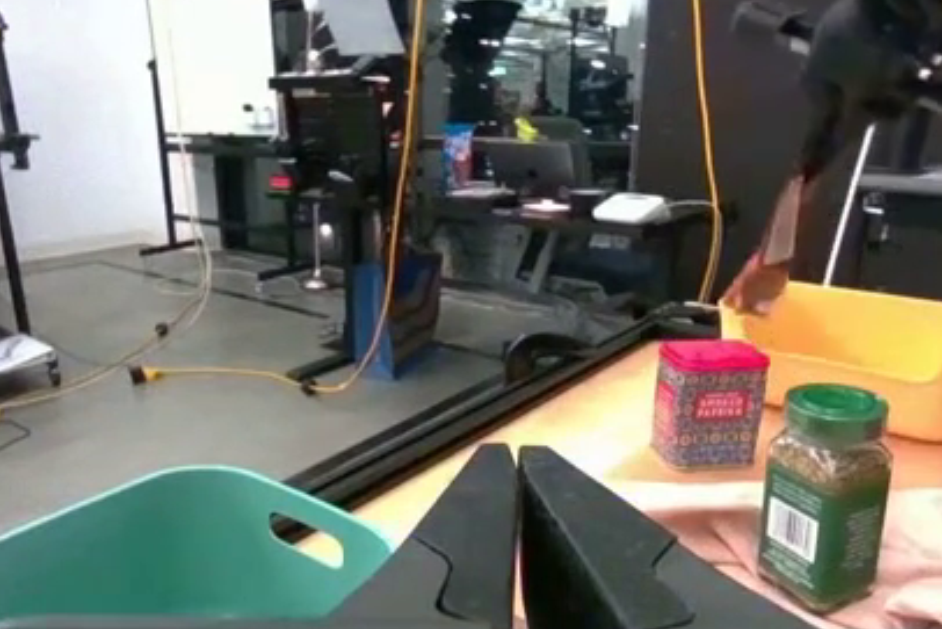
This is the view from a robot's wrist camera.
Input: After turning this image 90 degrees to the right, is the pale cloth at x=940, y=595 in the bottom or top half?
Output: Bottom.
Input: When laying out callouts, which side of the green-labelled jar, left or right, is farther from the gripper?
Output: Right.
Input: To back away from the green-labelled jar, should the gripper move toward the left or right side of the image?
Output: Left.
